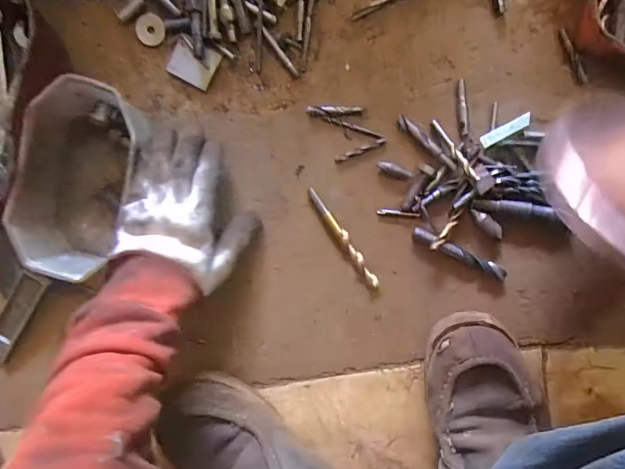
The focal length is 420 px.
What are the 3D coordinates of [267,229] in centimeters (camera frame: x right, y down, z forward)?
(-4.9, -0.6, 47.0)

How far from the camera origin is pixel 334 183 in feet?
1.495

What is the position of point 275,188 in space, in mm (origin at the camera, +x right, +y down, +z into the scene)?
(-40, -50, 465)

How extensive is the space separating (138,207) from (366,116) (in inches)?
9.67

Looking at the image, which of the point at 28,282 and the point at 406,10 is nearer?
the point at 406,10

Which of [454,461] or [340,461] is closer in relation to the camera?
[454,461]

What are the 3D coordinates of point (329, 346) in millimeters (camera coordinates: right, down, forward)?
(20, 124, 471)

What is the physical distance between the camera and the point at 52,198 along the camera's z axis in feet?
1.476

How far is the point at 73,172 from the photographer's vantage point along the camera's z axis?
0.461 m

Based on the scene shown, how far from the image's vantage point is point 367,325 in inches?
18.30

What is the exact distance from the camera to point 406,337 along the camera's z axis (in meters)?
0.464

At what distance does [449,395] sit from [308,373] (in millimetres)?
156

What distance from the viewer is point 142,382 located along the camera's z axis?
12.73 inches

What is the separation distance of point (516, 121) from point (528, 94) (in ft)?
0.103

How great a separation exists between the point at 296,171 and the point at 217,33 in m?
0.159

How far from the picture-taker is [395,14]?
0.424 meters

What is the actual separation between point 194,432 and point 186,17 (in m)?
0.430

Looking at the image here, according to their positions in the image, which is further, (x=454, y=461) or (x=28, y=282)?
(x=28, y=282)

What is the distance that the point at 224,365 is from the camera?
482mm

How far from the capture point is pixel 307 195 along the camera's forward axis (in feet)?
1.506

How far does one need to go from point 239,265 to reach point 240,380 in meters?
0.130
